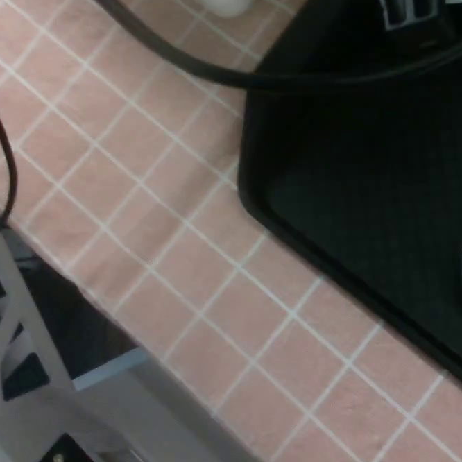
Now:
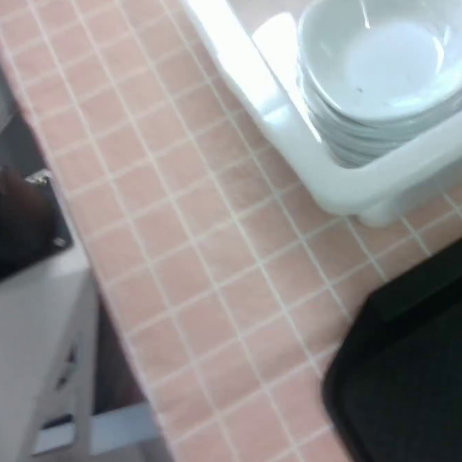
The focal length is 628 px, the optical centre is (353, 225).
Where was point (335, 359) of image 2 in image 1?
[240, 163]
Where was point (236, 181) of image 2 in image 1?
[71, 25]
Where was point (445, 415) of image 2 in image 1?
[377, 174]
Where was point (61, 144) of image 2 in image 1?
out of view
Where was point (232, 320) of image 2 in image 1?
[125, 169]
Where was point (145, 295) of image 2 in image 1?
[24, 180]
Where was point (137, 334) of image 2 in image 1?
[32, 222]
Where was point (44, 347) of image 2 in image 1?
out of view
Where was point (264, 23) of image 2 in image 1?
out of view
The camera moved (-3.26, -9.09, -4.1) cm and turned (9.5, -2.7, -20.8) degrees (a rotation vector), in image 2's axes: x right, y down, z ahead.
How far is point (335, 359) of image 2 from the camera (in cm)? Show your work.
Match in image 1: (240, 163)
Lens distortion: small
Without the rotation = (240, 163) rotated by (-9.5, 2.7, 20.8) degrees = (281, 235)
Disparity in y = 235 − 359 = -124 px
Pixels from centre = 235 − 225 = 10 px
Depth = (focal length × move down − pixels from centre × move ahead) / disparity = (628 × (-9.09) − 10 × (-4.1)) / (-124) = (-5708.52 − (-41)) / (-124) = -5667.52 / (-124) = 45.7 cm
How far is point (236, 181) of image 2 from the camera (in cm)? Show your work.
Match in image 1: (71, 25)
Lens distortion: small
Without the rotation = (71, 25) rotated by (-9.5, 2.7, 20.8) degrees = (183, 60)
Disparity in y = 60 − 181 = -121 px
Pixels from centre = 60 − 225 = -165 px
Depth = (focal length × move down − pixels from centre × move ahead) / disparity = (628 × (-9.09) − (-165) × (-4.1)) / (-121) = (-5708.52 − 676.5) / (-121) = -6385.02 / (-121) = 52.8 cm
